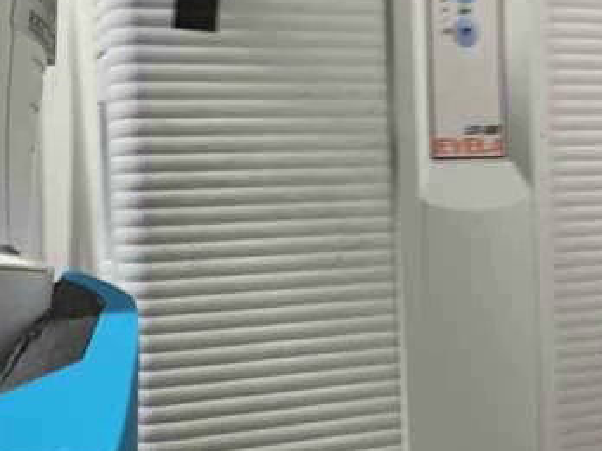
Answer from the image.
Point (170,266) lies at roughly 12 inches from the camera.
Relative to the camera, point (111,6) sits at a depth of 12 inches.
The distance between the lens and point (288,130) is 13 inches.
For point (7,241) versus point (537,318), the deeper object is point (537,318).
Point (414,151) appears at a camera distance of 14 inches.
The estimated depth of point (502,168) from the camera is 14 inches.
